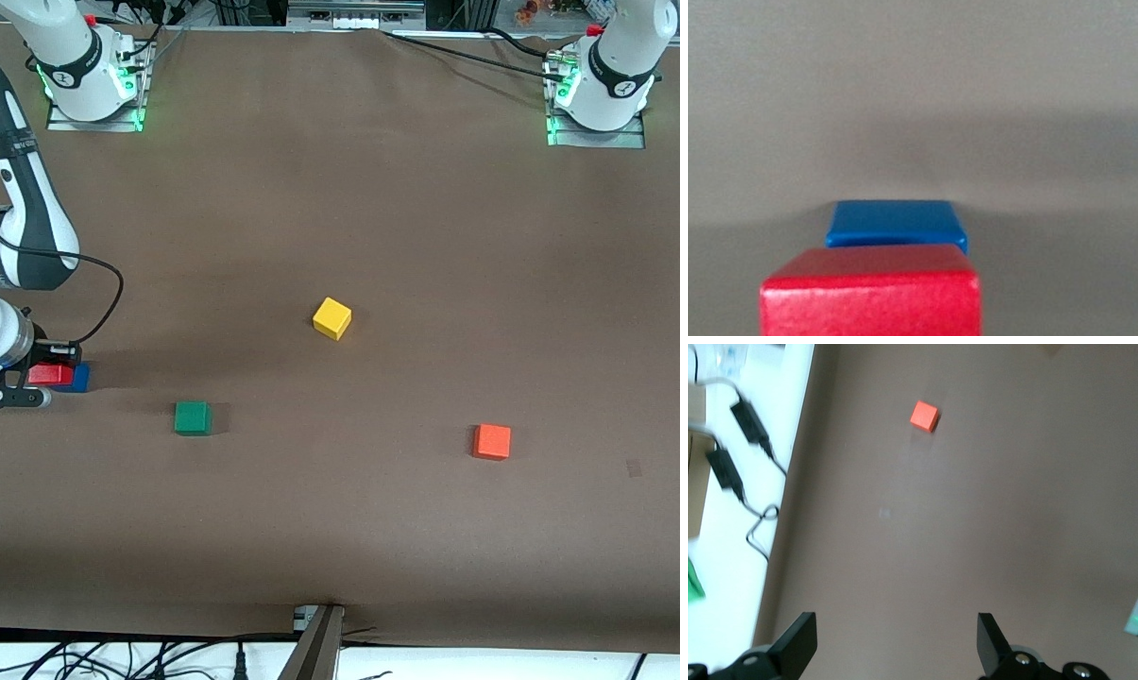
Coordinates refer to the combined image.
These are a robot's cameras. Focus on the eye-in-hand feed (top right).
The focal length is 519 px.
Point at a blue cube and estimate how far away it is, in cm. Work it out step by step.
Pixel: (894, 224)
Endpoints: (831, 221), (961, 227)
Size in pixels = √((961 - 831)² + (227 - 221)²) = 130 px
True size ≈ 4.7 cm
Distance from the camera = focal length × true size / size in pixels = 519 × 4.7 / 130 = 18.8 cm
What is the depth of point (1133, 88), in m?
0.216
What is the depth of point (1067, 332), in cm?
23.8
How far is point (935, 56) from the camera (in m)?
0.207
